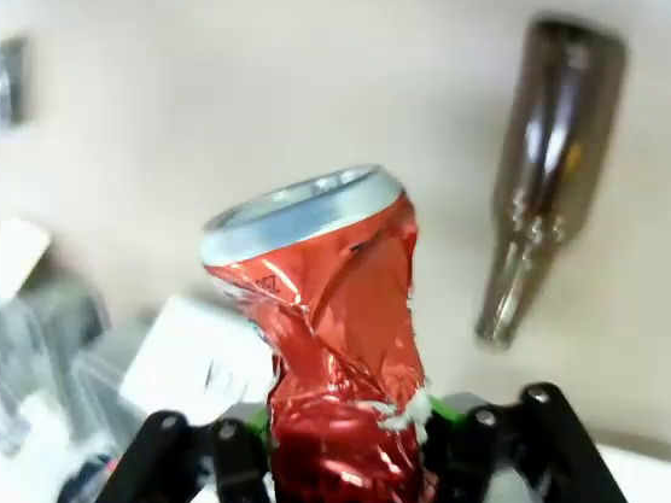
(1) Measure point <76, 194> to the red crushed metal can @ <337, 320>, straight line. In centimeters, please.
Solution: 44.0
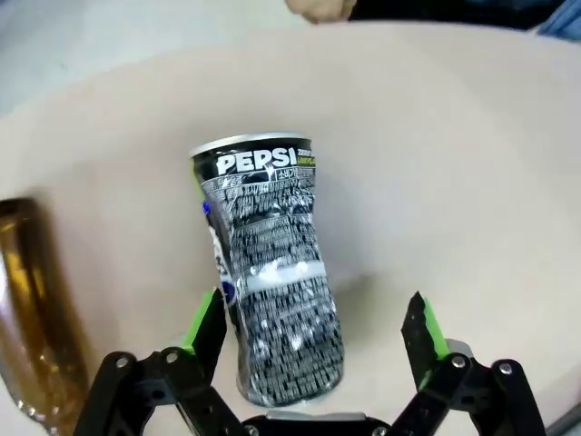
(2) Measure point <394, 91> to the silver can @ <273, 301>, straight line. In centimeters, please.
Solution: 12.3
